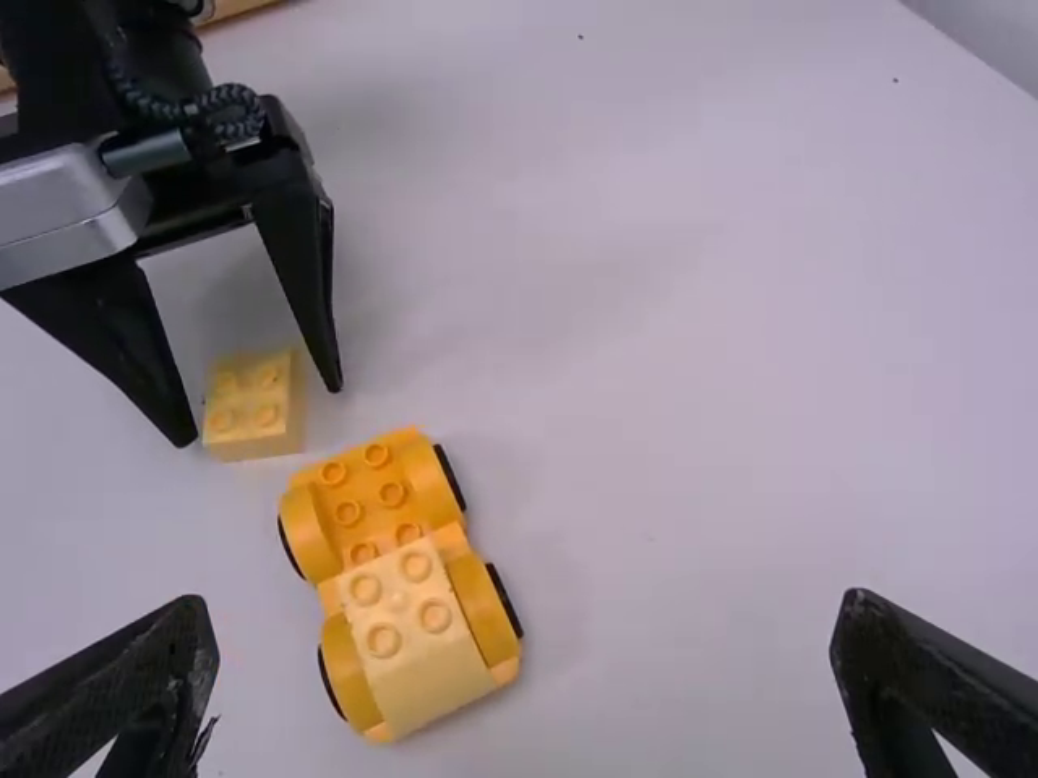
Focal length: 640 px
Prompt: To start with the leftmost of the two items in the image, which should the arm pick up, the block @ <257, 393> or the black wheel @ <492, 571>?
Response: The block

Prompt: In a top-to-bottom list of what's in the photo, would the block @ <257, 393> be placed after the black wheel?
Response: No

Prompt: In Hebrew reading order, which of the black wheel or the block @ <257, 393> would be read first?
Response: The black wheel

